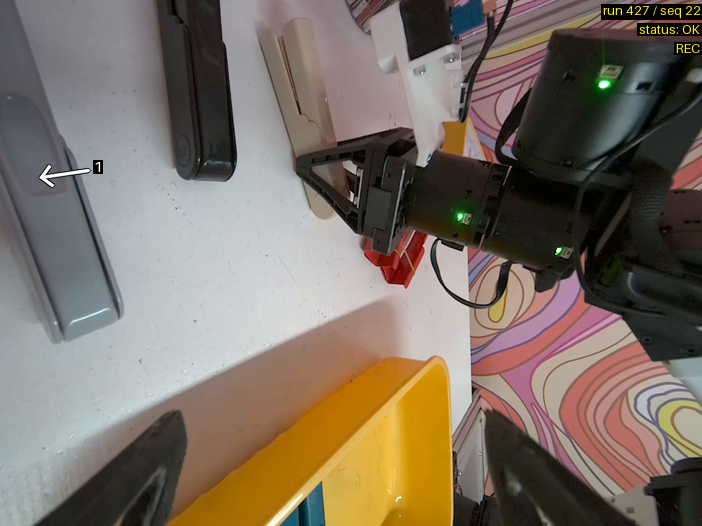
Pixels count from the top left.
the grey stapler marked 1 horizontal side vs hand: left
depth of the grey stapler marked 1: 4.7 inches
